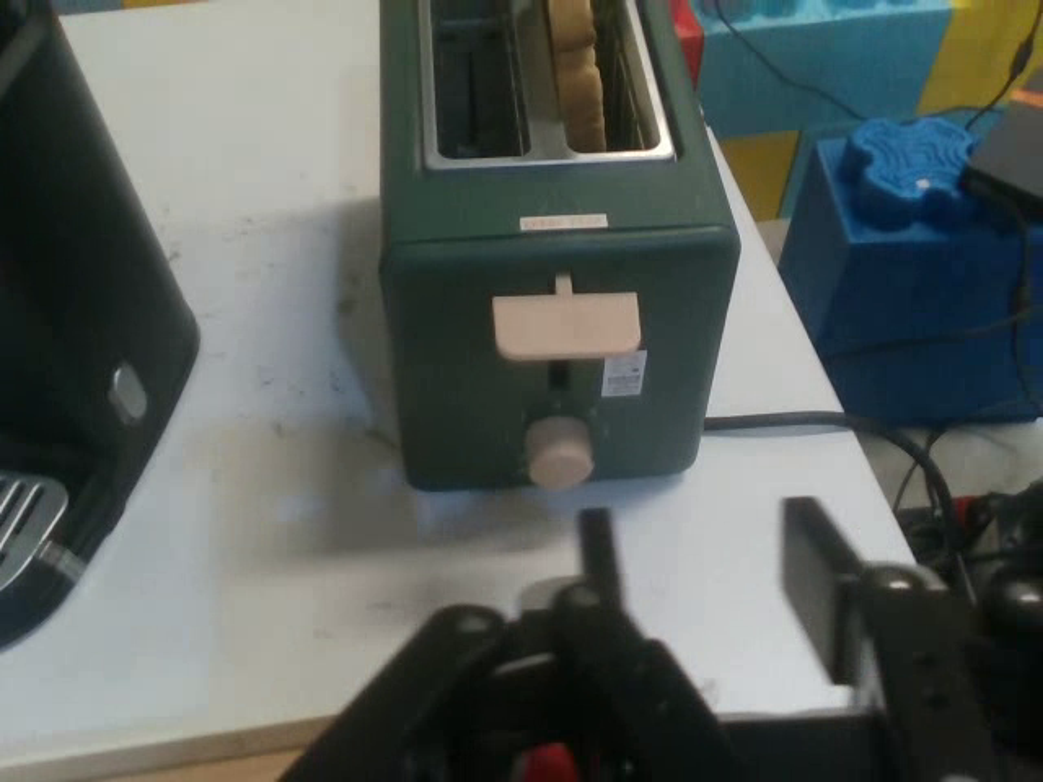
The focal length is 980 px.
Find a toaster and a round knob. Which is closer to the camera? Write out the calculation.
Toaster: at (559, 256), depth ≈ 33.6 cm
Round knob: at (559, 455), depth ≈ 40.0 cm
Compare the depths: 33.6 < 40.0
Closer to the camera: toaster
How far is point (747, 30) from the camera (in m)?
1.115
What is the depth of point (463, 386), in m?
0.386
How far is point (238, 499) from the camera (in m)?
0.453
